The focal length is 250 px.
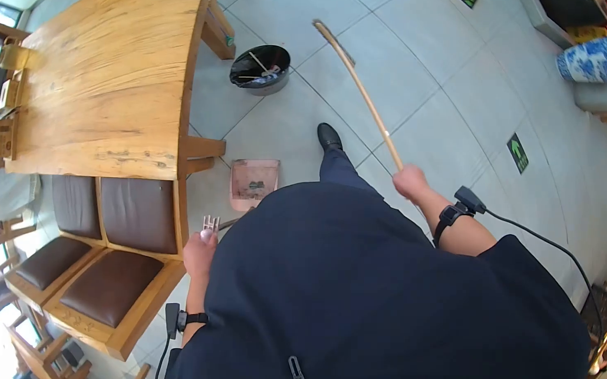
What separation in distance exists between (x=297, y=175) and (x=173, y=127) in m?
0.843

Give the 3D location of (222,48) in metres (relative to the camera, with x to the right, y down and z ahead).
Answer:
(-0.400, -0.687, 1.044)

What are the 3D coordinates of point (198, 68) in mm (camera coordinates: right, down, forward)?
(-567, -651, 1159)

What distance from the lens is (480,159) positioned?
4.441 ft

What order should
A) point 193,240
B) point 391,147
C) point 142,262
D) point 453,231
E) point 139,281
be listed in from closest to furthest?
point 453,231 → point 193,240 → point 391,147 → point 139,281 → point 142,262

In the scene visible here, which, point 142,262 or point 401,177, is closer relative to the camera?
point 401,177

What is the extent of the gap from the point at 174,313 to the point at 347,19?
58.63 inches

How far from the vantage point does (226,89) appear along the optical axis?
1225mm

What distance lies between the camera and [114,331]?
48.4 cm

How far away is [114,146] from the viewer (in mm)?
548

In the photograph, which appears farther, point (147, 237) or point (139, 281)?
point (147, 237)

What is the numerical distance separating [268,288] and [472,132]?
1.622 m

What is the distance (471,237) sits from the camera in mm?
341

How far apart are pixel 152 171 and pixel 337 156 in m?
0.819

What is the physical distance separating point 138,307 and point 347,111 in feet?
4.250

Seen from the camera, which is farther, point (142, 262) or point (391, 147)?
point (142, 262)

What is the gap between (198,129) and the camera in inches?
50.55

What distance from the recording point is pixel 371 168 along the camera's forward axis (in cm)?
125.8

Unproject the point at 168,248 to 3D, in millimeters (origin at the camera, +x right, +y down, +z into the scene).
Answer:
(-544, 235, 895)

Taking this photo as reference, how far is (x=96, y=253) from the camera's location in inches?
32.89

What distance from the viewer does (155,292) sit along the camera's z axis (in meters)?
0.705

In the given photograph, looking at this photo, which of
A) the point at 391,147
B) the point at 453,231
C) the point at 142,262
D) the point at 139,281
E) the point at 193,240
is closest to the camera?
the point at 453,231

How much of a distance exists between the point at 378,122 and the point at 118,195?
104.4 centimetres
